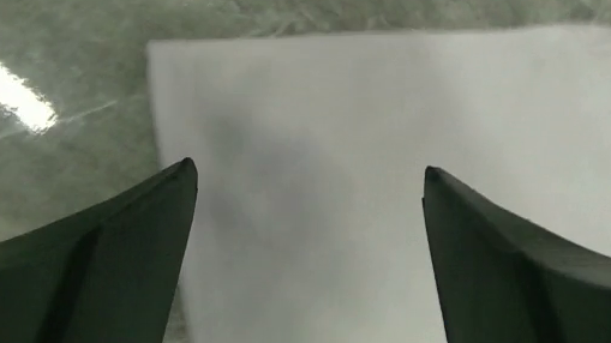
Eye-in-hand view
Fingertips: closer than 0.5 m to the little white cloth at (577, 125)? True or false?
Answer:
true
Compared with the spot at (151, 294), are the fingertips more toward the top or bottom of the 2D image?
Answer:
top
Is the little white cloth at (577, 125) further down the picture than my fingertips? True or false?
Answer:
false
